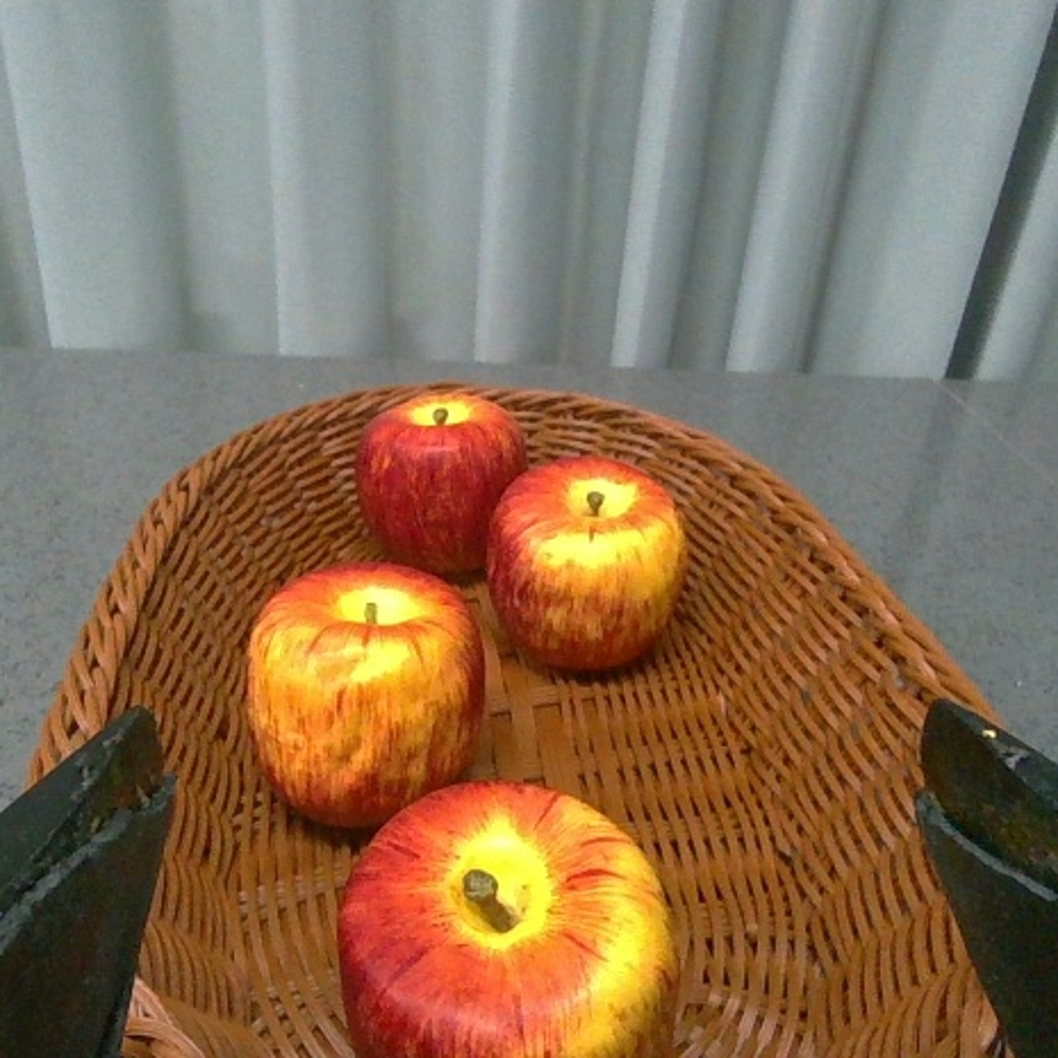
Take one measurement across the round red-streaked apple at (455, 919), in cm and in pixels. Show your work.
Actual size ≈ 6.4 cm
Endpoints: (340, 919), (670, 919)
Size in pixels = 670 − 340 = 330 px
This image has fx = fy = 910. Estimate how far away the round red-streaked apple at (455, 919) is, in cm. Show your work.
Distance = focal length × actual size / size in pixels = 910 × 6.4 / 330 = 17.6 cm
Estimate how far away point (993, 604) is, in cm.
39.8
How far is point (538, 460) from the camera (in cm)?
41.0
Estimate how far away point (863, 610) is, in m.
0.279
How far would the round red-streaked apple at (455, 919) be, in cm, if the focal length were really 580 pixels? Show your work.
Distance = focal length × actual size / size in pixels = 580 × 6.4 / 330 = 11.2 cm
